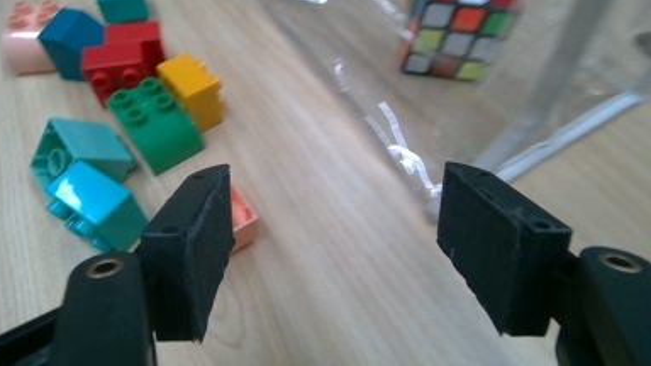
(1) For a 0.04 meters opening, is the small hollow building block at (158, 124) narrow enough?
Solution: Yes.
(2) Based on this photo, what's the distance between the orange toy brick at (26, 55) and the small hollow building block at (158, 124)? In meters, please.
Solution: 0.111 meters.
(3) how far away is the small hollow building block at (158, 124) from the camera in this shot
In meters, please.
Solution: 0.194 meters.
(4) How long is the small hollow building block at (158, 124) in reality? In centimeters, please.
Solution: 5.0 centimeters.
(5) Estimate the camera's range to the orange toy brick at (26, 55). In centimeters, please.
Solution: 22.6 centimeters.
